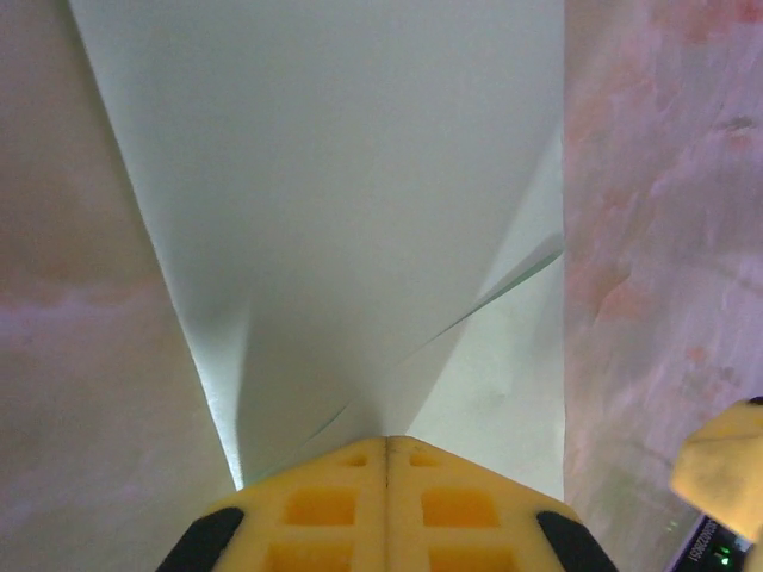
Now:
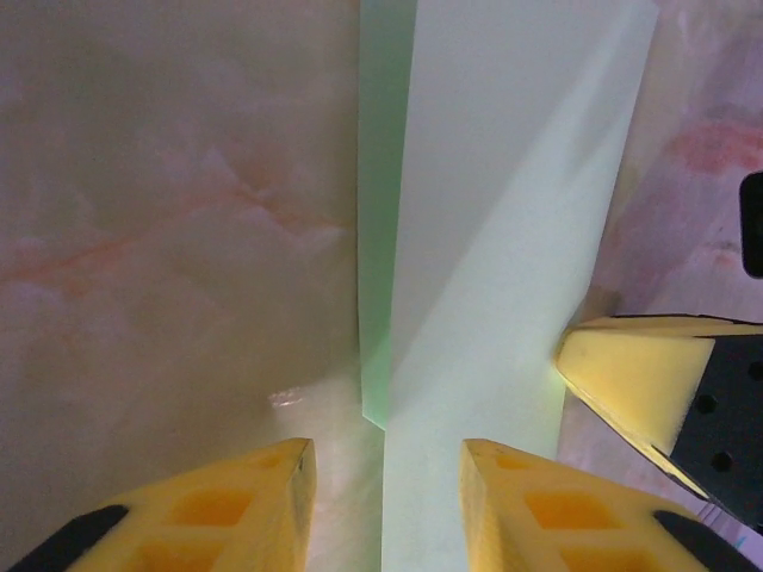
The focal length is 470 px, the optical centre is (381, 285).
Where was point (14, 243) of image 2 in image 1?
out of view
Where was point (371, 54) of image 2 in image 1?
out of view
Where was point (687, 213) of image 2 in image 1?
[666, 97]
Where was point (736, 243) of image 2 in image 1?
[745, 119]
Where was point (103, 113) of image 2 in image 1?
out of view
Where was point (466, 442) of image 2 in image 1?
moved
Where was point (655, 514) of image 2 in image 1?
on the gripper
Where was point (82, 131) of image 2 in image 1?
out of view
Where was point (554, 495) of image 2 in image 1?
on the gripper
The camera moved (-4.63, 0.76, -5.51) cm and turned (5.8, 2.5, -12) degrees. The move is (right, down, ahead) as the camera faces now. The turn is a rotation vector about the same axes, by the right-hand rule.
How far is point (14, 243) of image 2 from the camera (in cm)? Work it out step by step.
Match in image 1: out of view, so can't triangulate
Depth by eye ≈ 6.1 cm
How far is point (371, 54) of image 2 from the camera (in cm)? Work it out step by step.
Match in image 1: out of view, so can't triangulate
Depth by eye ≈ 8.7 cm
